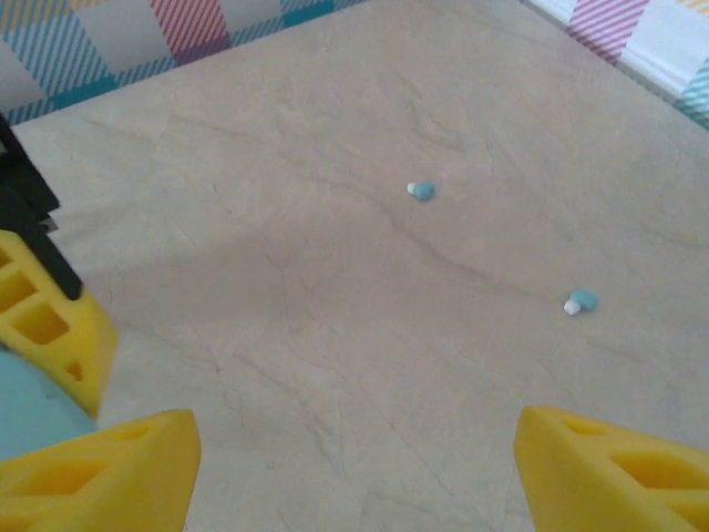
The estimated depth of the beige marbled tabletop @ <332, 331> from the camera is 0.369m.
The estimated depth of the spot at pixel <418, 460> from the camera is 0.313m.
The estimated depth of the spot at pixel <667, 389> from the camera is 0.326m.
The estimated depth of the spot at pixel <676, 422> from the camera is 0.314m.
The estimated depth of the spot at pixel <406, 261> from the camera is 0.400m.
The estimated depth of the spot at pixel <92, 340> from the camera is 0.125m.
